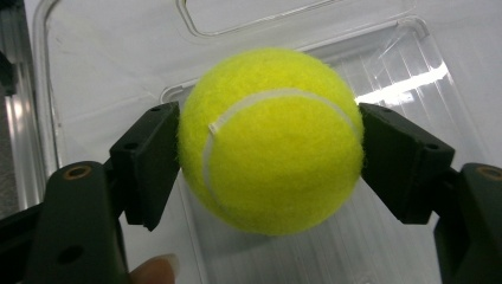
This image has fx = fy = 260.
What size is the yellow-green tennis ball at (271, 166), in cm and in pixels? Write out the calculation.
True size ≈ 6.7 cm
Opposite edges: (271, 49), (271, 234)
Size in pixels = 234 - 49 = 185 px
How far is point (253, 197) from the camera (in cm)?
8.6
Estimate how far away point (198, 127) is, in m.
0.087
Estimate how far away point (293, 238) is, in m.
0.125
